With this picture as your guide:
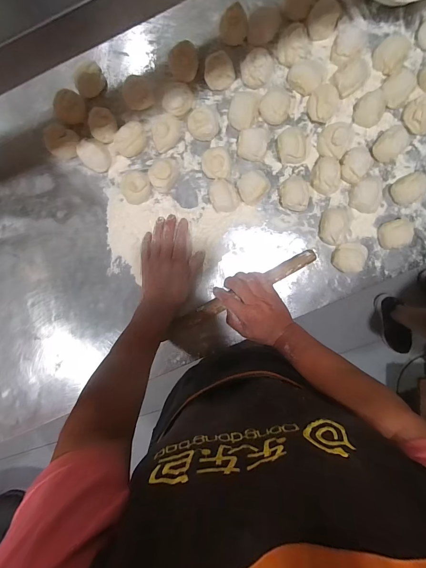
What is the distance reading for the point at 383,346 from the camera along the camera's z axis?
51.53 inches

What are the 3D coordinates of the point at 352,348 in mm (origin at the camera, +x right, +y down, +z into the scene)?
(629, 291, 1328)

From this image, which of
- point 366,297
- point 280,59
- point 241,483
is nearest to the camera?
point 241,483

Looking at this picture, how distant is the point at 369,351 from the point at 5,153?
1442 mm

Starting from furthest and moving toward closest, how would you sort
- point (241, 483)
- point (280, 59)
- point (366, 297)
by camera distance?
point (366, 297) > point (280, 59) > point (241, 483)

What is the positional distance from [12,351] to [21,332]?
3.9 centimetres

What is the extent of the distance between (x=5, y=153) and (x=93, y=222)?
21.4 centimetres

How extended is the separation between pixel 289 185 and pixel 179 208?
0.196 metres

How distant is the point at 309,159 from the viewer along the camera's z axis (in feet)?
1.723

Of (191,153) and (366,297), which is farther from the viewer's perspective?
(366,297)

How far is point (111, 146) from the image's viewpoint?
0.528 metres

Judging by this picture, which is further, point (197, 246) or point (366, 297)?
point (366, 297)

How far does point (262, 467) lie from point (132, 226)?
0.430 meters

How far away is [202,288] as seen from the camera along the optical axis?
540 millimetres

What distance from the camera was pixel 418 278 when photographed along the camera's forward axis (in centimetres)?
127.6

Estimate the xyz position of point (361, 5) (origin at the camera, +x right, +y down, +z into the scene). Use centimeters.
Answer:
(25.3, -47.5, 50.1)

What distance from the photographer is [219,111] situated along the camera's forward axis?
0.522 meters

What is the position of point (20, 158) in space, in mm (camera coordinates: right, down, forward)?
(-366, -239, 560)

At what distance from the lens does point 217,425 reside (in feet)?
1.040

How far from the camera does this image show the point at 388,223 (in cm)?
51.3

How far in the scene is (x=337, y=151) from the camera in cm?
50.0

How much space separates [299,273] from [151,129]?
1.214 feet

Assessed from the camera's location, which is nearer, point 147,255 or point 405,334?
point 147,255
